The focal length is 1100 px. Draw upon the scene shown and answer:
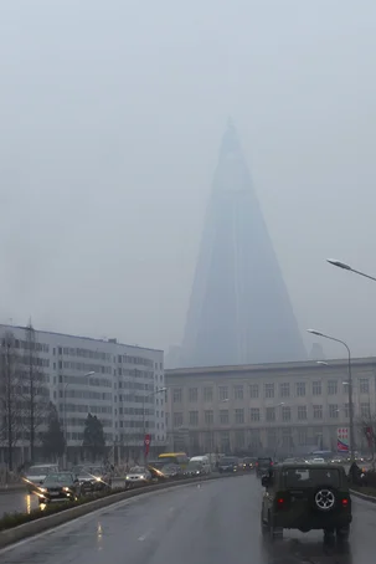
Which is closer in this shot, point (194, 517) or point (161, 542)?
point (161, 542)

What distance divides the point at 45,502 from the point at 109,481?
20.4 m

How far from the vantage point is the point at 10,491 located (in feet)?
226

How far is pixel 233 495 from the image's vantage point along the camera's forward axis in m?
53.1

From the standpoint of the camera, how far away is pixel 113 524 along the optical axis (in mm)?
31857

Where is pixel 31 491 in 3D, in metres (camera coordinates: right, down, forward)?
(-8.61, 11.52, 61.21)

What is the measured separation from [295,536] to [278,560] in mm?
5886

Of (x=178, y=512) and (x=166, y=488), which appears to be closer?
(x=178, y=512)

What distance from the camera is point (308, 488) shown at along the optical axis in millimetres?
23963

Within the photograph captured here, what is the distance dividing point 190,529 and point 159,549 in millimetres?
6517

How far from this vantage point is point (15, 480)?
79.4 m

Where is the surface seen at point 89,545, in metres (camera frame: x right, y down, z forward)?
(-2.14, 5.75, 24.23)

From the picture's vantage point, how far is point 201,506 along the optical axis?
140ft

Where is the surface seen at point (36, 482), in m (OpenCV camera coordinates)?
(-8.61, 11.41, 63.24)

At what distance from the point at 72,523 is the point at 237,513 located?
6.56 metres

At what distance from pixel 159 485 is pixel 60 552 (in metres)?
41.9

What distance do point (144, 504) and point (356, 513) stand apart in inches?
438

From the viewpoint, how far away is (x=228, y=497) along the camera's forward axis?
5035cm

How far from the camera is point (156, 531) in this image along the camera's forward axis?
94.9 ft

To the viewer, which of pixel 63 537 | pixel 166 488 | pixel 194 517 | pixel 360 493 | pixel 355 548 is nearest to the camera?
pixel 355 548

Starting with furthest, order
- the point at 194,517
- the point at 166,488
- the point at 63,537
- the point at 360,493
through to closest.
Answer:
1. the point at 166,488
2. the point at 360,493
3. the point at 194,517
4. the point at 63,537

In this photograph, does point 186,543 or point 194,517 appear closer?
point 186,543

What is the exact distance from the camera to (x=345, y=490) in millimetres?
24214
